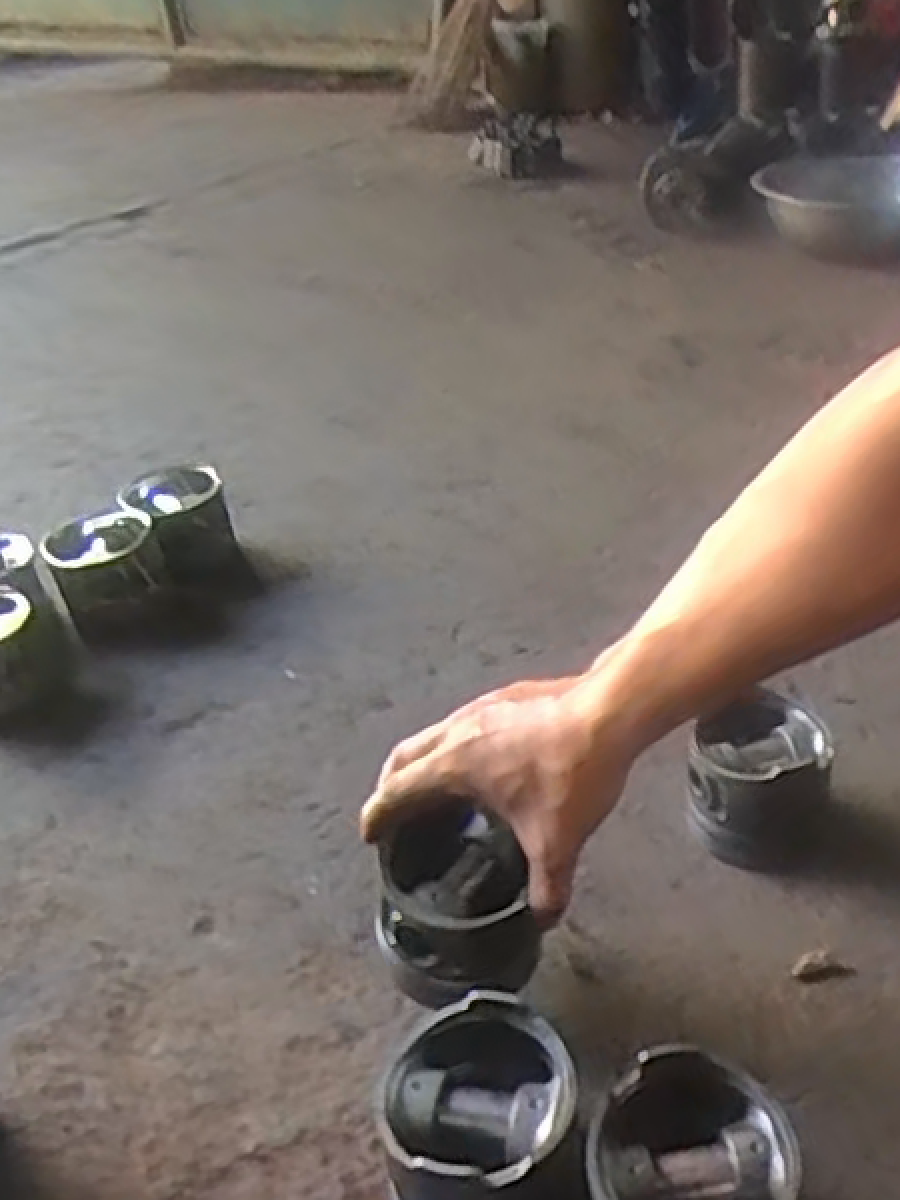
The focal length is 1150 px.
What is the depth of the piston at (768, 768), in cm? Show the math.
Edge pixels: (759, 688), (760, 872)
True size ≈ 12.2 cm
Size in the image = √((760 - 759)² + (872 - 688)²) = 184 px
Depth = focal length · true size / size in the image = 1150 · 12.2 / 184 = 76.2 cm
